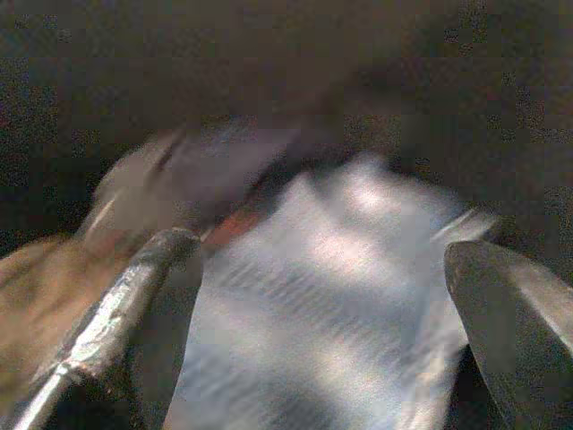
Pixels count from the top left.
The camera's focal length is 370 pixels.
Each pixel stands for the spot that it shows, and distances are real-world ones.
the spot at pixel column 559, row 354 ↔ the spot at pixel column 165, row 320 distance: 7.1cm.
the spot at pixel column 532, row 318 distance from lens: 6.5cm.
camera depth of the spot at pixel column 154, row 306: 6.7cm.
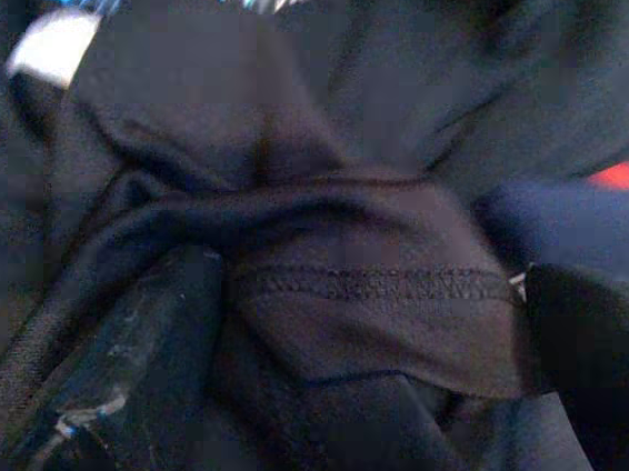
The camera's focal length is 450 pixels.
the spot at pixel column 155, row 434 ↔ the spot at pixel column 101, row 81 distance: 7.4cm.
the spot at pixel column 446, row 292 distance from lens: 8.8cm.
camera depth of the spot at pixel column 3, row 281: 9.8cm.
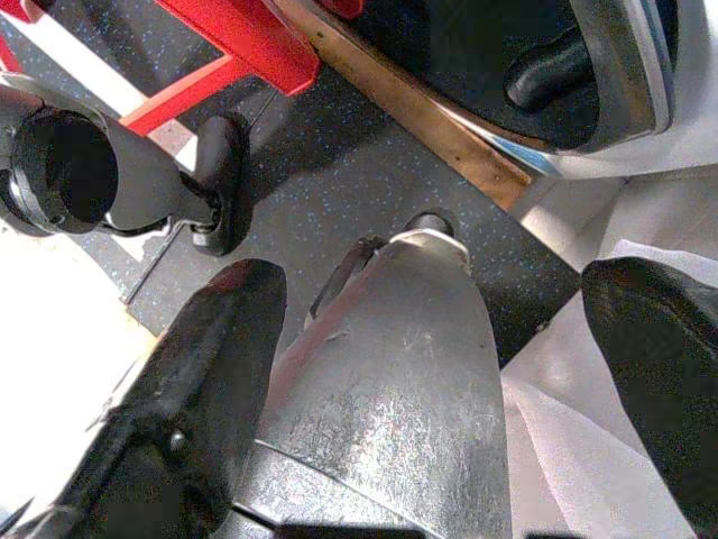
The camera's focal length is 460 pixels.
the spot at pixel column 125, row 200 ↔ the spot at pixel column 279, row 180 distance: 26.0cm.
the spot at pixel column 292, row 102 distance from lens: 60.9cm.
camera depth of the spot at pixel column 174, row 336: 6.4cm.
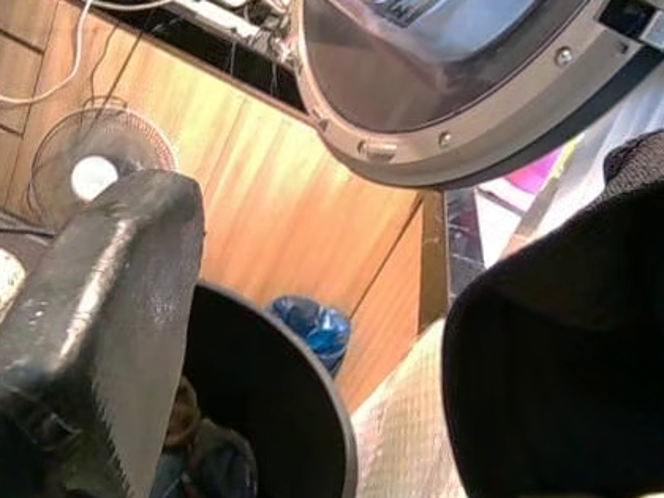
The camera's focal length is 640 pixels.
the spot at pixel column 538, row 119 ↔ the spot at pixel column 139, row 296 distance: 30.3cm.
the spot at pixel column 538, row 119 distance from lens: 33.4cm.
camera depth of the spot at pixel column 89, row 302: 6.4cm.
